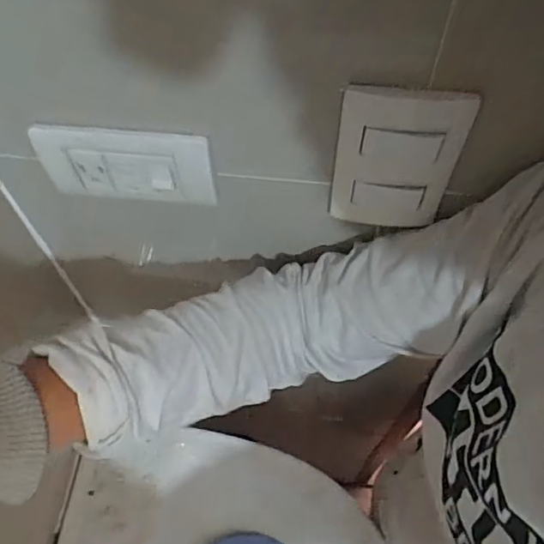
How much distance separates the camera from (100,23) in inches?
11.49

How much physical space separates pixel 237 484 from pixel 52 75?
0.453 m

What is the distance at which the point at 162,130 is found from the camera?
1.132 ft

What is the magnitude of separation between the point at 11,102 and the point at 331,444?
1.184 meters

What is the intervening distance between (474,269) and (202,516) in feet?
1.388

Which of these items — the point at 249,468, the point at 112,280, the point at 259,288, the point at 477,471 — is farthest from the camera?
the point at 249,468

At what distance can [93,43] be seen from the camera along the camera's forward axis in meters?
0.300

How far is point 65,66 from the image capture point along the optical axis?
0.314 metres

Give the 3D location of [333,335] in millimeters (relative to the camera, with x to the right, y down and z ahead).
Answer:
(41, 43, 385)

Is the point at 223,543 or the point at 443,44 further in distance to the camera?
the point at 223,543

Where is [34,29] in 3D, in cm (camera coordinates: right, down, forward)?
(-12.3, -12.6, 29.6)

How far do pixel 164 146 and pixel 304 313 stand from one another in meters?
0.143

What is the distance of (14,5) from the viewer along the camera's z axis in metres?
0.284

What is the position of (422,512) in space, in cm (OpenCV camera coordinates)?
(11.7, 18.7, 44.2)

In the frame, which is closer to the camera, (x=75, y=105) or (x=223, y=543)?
(x=75, y=105)

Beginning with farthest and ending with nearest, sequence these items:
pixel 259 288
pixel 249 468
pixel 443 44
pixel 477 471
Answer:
pixel 249 468, pixel 259 288, pixel 477 471, pixel 443 44

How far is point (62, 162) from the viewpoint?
1.231ft

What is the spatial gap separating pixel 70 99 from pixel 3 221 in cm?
21.1

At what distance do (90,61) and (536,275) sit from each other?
260 millimetres

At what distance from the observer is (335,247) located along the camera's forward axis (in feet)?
1.429

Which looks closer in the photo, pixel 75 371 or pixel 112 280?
pixel 75 371

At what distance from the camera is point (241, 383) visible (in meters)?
0.391

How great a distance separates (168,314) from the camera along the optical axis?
14.62 inches
